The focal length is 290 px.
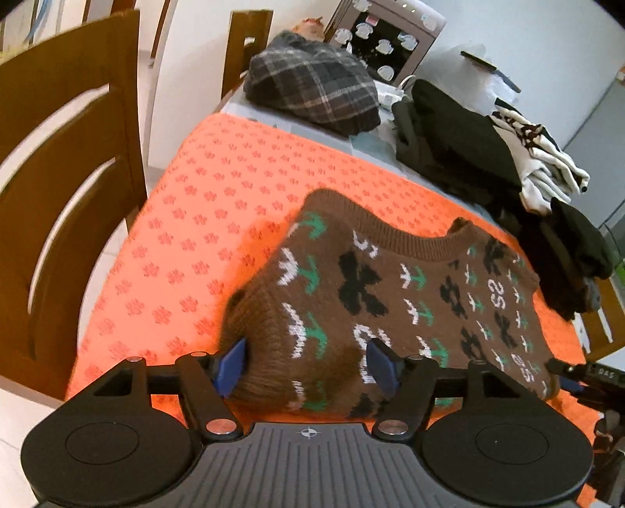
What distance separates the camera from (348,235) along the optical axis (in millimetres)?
208

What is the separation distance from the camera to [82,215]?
0.299 metres

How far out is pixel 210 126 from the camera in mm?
297

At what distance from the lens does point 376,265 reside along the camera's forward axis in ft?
0.696

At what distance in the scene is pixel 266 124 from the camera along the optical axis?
0.343 meters

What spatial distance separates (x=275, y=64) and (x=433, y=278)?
32.8 cm

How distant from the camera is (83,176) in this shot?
277 millimetres

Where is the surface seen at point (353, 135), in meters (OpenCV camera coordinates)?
(0.068, -0.210, 0.410)

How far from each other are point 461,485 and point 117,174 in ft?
1.581

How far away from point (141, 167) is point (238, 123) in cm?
19.9

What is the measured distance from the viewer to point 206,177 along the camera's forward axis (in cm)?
24.3

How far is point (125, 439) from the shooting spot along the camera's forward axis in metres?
0.048

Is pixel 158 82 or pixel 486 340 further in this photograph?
pixel 158 82

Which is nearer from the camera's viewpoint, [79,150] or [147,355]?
[147,355]

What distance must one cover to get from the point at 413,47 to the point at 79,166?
33.67 inches

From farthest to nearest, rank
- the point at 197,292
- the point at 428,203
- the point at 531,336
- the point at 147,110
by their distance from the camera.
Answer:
1. the point at 147,110
2. the point at 428,203
3. the point at 531,336
4. the point at 197,292

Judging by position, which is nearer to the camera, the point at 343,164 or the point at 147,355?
the point at 147,355

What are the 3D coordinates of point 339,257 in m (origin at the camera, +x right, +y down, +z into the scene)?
(0.020, -0.010, 0.196)

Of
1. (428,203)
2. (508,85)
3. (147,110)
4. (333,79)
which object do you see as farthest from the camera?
(147,110)

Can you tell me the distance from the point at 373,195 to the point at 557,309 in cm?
46.4

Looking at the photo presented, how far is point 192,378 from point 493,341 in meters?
0.267

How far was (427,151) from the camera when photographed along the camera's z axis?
0.411 m

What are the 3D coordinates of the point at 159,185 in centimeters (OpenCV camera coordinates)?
(-12.9, -7.6, 22.3)
